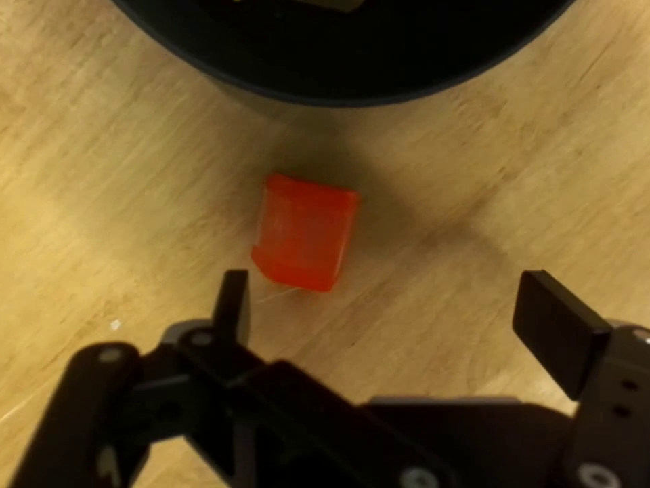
pixel x=108, y=413 z-depth (cm) = 9
straight-line distance pixel x=399, y=159 to pixel x=108, y=413 (cm) = 16
distance camera to pixel x=147, y=341 (cm) = 22
farther from camera (pixel x=399, y=159 vs pixel x=214, y=42) = pixel x=399, y=159
distance camera to pixel x=317, y=166 (cm) = 21
direct distance pixel x=317, y=166–pixel x=254, y=423 (cm) = 14
closest between pixel x=254, y=423 and pixel x=453, y=291 = pixel x=254, y=423
